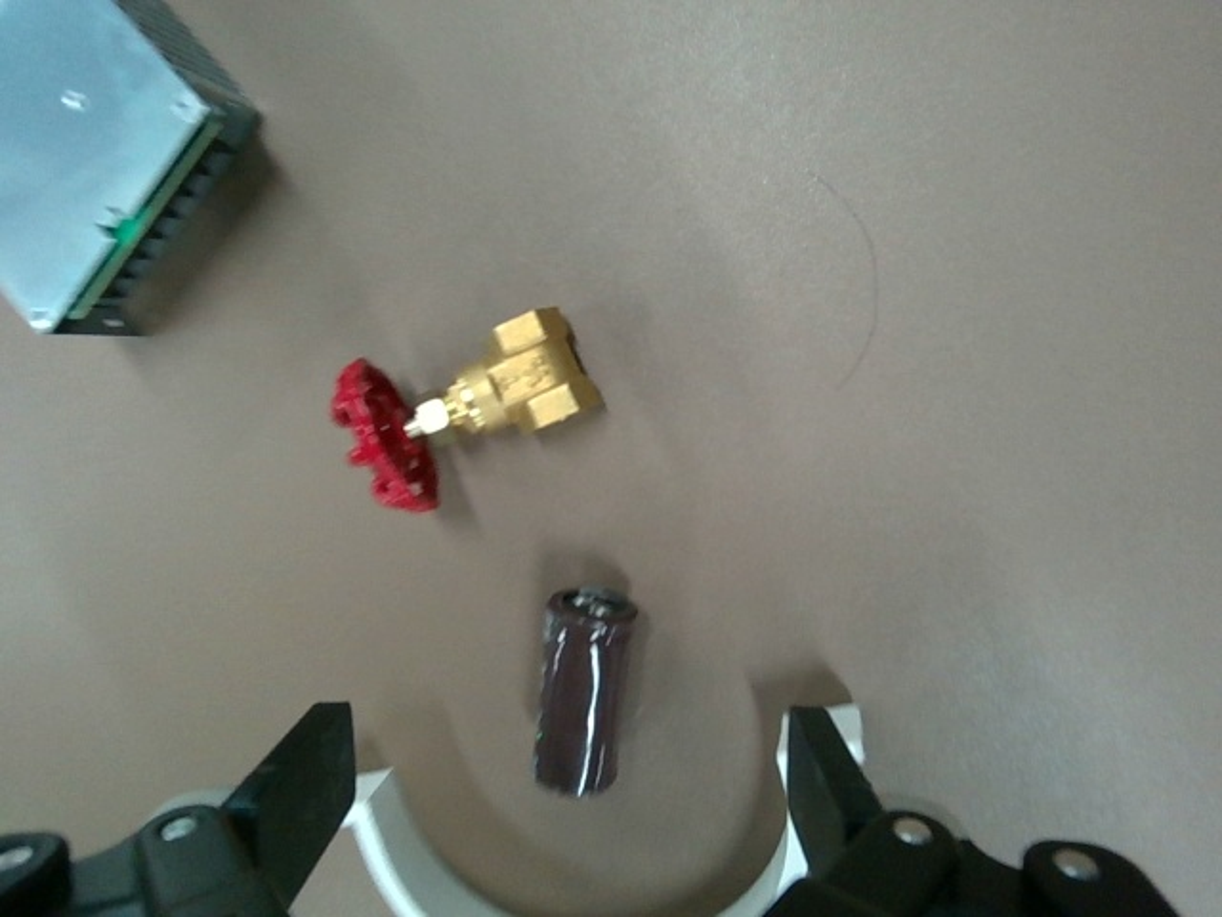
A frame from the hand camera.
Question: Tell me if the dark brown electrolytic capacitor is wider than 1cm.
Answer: Yes.

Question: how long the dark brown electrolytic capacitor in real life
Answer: 6.7cm.

